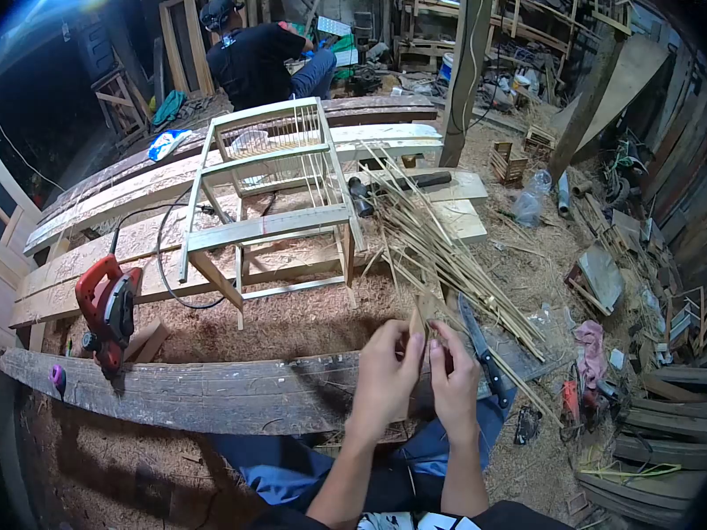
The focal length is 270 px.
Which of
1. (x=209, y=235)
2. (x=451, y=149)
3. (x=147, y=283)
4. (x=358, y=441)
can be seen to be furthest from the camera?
(x=451, y=149)

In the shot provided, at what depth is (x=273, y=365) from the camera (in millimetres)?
419

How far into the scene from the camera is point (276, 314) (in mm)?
884

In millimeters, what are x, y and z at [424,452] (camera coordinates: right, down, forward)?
(145, 373, 436)

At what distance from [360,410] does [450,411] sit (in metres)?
0.11

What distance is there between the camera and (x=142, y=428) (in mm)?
702

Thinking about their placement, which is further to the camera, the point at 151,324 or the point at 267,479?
the point at 151,324

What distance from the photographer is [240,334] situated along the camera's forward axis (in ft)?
2.70

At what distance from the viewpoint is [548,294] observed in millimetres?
1087

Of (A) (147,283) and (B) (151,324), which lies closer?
(A) (147,283)

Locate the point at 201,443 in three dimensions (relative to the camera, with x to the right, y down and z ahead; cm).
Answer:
(-57.1, 67.2, 73.9)

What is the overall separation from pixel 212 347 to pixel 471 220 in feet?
2.85

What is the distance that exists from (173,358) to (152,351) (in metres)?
0.12

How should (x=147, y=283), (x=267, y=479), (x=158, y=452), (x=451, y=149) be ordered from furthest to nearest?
(x=451, y=149) > (x=158, y=452) > (x=147, y=283) > (x=267, y=479)

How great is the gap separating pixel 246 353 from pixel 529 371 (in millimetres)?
805

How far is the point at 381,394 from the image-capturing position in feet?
0.91

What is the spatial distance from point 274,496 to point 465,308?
0.51 meters

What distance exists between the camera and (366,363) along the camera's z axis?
0.31m

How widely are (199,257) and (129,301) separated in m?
0.32

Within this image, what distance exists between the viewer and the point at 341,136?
74.4 centimetres

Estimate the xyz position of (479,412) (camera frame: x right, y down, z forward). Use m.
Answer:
(0.246, 0.284, 0.427)

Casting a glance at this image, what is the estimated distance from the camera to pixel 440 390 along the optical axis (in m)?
0.30
